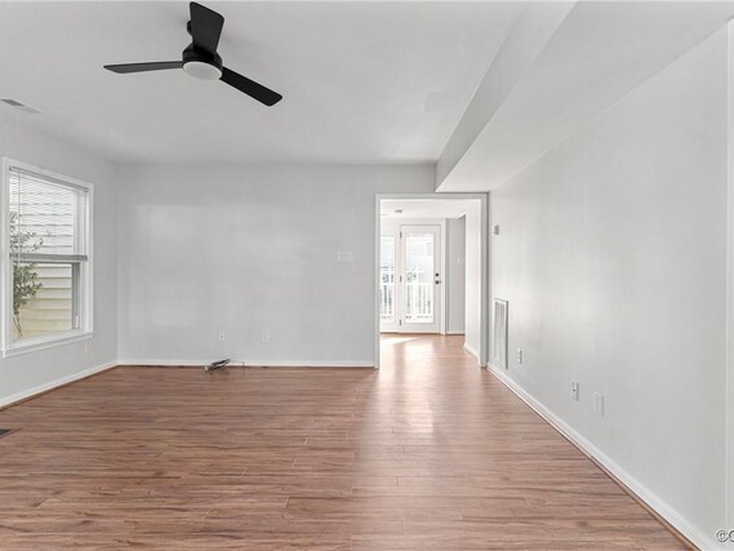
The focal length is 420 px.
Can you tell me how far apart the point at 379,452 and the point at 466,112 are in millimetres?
2639

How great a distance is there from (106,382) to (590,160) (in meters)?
5.00

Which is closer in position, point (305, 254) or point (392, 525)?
point (392, 525)

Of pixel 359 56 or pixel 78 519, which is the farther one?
pixel 359 56

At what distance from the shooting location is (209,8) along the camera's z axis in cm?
213

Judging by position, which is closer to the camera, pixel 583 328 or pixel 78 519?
pixel 78 519

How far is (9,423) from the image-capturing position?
338cm

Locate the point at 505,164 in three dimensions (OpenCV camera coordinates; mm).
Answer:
(1260, -1007, 3771)

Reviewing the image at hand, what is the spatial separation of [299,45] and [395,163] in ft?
8.89

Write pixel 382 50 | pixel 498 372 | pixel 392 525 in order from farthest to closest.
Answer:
pixel 498 372, pixel 382 50, pixel 392 525

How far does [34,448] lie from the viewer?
2913 mm

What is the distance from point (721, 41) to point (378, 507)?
255cm

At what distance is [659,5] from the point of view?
148 cm

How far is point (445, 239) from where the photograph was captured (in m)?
8.12

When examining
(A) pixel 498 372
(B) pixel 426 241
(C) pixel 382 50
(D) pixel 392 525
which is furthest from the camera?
(B) pixel 426 241

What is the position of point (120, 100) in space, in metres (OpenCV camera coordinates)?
(-1.92, -1.37, 3.37)

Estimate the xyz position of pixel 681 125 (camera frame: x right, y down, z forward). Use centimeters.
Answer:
(143, -68, 185)

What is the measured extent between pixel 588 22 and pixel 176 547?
2720 millimetres

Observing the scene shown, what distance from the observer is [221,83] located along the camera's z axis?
300 centimetres

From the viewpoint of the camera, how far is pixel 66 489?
235 centimetres

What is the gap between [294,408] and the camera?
12.0 ft

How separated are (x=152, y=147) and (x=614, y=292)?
4.64m

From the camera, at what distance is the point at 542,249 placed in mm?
3479
